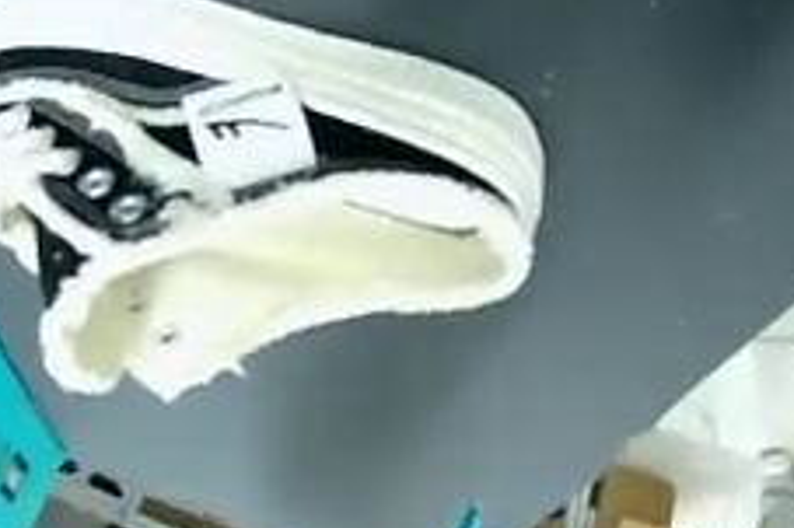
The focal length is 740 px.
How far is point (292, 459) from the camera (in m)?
0.577
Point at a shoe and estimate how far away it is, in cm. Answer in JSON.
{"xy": [232, 218], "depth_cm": 20.8}
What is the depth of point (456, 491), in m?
0.529
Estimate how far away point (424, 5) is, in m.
0.222
